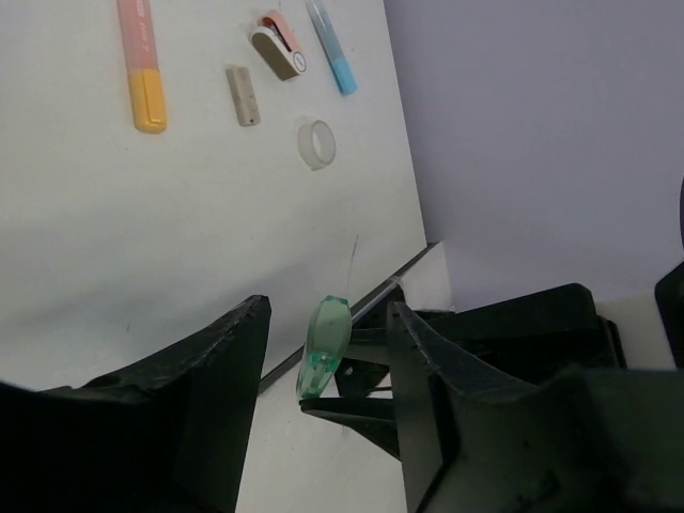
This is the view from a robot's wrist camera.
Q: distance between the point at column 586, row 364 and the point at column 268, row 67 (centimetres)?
Roughly 41 centimetres in a straight line.
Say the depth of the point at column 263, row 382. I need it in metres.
0.43 metres from the camera.
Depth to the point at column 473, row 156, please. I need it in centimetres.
The depth is 71 centimetres.
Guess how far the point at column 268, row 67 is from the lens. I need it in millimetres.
Somewhere near 446 millimetres.
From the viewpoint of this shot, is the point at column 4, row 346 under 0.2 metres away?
nope
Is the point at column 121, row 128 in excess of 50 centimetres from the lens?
nope
